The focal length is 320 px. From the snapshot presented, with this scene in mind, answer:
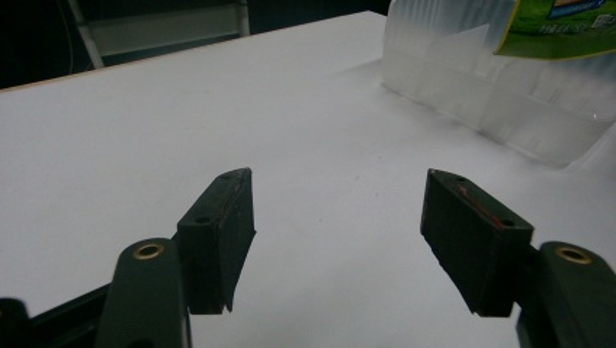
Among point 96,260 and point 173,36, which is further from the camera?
point 173,36

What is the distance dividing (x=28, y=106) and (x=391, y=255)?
1.225 ft

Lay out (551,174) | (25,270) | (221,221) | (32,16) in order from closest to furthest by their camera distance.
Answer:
1. (221,221)
2. (25,270)
3. (551,174)
4. (32,16)

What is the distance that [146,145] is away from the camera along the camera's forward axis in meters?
0.275

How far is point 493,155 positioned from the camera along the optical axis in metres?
0.283

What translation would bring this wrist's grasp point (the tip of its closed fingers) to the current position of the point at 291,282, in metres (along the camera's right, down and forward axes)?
(-0.020, 0.056, 0.071)

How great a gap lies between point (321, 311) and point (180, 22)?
5.690 feet

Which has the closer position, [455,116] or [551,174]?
[551,174]

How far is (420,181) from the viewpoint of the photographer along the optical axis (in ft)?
0.834

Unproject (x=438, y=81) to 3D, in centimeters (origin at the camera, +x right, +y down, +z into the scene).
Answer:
(13.1, -9.3, 31.7)

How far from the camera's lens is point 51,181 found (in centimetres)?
23.8

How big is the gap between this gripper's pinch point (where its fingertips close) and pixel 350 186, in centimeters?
13.6

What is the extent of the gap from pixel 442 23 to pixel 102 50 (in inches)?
61.18

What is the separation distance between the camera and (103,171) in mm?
248

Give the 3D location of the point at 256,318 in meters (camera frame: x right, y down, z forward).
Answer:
(-0.028, 0.077, 0.168)

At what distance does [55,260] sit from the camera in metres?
0.188

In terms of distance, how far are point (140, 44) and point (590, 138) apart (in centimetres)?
171.3

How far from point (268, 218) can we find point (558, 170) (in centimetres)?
25.3

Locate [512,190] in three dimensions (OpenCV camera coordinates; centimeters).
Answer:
(16.3, 1.3, 25.1)

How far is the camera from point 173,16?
1519 millimetres

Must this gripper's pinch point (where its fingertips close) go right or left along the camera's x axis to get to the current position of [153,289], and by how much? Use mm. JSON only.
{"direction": "left", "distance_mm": 37}

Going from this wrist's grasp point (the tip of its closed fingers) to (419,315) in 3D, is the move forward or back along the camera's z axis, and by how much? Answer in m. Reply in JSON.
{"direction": "forward", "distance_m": 0.059}

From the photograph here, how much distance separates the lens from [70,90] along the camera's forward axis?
0.342 m

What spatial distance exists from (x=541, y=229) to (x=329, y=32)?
16.64 inches

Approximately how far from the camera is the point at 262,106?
33.2 cm

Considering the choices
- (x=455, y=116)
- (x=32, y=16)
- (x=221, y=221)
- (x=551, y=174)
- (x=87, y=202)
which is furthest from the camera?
(x=32, y=16)
